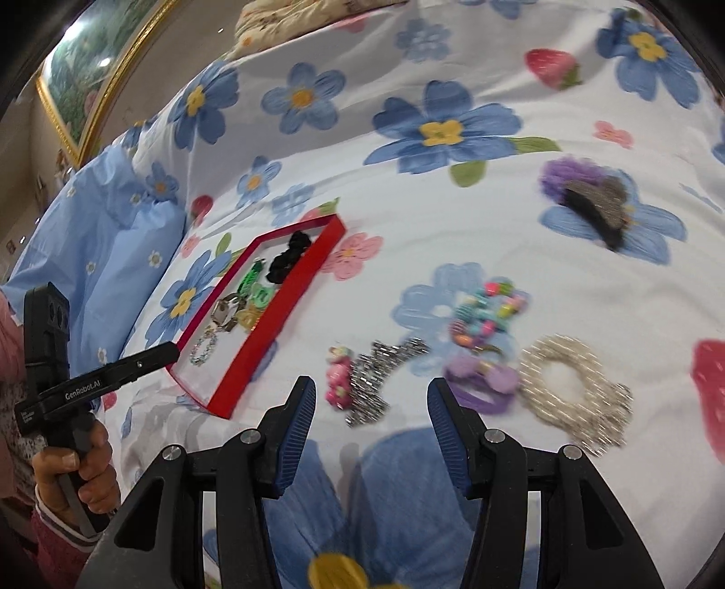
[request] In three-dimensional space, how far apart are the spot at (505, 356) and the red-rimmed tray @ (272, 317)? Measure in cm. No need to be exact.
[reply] Roughly 23 centimeters in a straight line.
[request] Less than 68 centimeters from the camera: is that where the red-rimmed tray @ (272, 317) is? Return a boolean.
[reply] true
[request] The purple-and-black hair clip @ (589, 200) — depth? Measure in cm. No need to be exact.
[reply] Approximately 18 centimeters.
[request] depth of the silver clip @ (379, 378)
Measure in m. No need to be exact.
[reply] Around 0.21 meters.
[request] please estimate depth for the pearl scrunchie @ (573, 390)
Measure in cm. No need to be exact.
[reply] 13 centimeters, roughly.
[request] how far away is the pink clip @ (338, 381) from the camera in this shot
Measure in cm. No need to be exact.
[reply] 21 centimeters from the camera.
